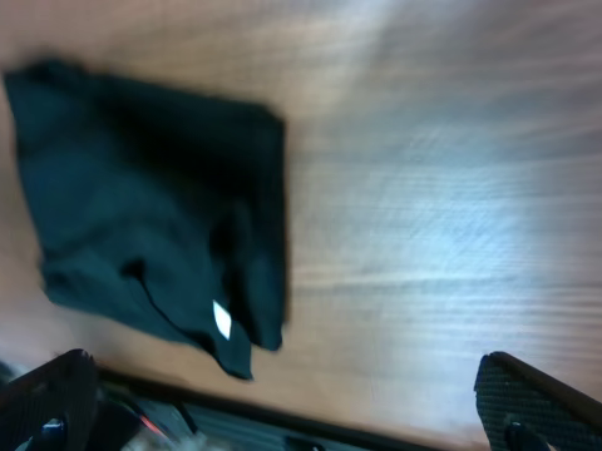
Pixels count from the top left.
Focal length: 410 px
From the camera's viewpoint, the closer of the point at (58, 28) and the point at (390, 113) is the point at (390, 113).
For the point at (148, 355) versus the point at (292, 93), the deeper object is the point at (148, 355).
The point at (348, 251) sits 0.277 meters from the camera.
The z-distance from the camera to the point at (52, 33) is 0.263 meters.
